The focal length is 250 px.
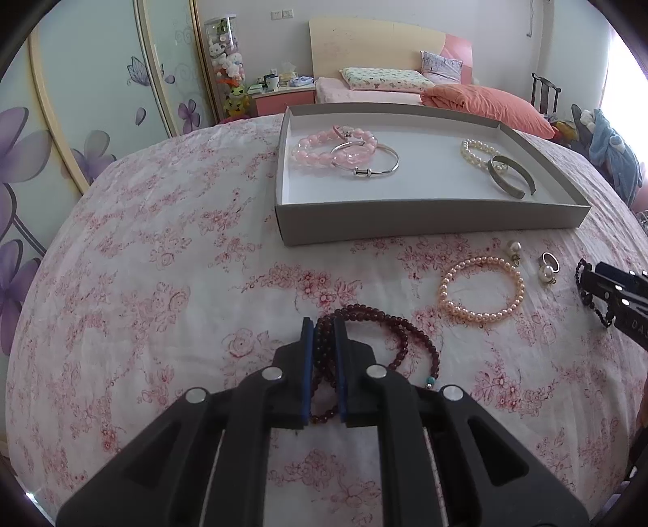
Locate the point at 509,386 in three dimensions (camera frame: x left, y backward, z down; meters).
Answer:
(-0.105, -0.098, 0.068)

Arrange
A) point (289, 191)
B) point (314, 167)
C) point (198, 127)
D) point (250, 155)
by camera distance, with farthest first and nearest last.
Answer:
point (198, 127)
point (250, 155)
point (314, 167)
point (289, 191)

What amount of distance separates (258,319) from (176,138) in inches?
15.12

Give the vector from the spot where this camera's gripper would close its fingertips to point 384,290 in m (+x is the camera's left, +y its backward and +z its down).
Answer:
(-0.036, -0.011, -0.020)

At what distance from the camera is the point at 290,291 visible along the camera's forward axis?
0.473 feet

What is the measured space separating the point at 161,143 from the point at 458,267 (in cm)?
47.1

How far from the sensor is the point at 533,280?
0.450ft

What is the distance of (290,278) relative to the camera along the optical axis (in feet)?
0.491

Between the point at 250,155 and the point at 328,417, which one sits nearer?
the point at 328,417

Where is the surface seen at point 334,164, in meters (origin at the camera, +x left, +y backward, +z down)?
(-0.010, -0.215, -0.091)

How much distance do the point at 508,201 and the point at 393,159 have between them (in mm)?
125

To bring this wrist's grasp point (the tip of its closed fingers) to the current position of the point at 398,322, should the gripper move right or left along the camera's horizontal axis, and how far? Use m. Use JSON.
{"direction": "right", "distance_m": 0.041}

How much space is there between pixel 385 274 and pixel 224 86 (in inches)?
81.99

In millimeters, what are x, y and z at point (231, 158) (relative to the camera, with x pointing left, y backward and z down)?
(104, -252, -120)

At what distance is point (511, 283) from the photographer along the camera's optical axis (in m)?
0.137

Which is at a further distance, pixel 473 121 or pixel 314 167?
pixel 473 121

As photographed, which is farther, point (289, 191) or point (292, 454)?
point (289, 191)

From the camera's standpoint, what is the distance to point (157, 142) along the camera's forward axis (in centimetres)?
99.7

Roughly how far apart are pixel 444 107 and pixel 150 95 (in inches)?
62.57

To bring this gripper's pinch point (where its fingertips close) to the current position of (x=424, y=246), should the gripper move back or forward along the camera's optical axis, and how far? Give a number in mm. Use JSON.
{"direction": "forward", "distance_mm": 31}

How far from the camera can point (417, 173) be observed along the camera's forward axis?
0.213 metres

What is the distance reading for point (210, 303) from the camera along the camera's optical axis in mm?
140

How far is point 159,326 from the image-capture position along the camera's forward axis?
131 millimetres

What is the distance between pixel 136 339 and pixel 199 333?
2.03 inches

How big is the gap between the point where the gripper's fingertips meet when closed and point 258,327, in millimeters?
35

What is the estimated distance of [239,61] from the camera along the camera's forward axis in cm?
135.0

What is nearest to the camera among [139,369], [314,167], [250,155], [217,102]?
[139,369]
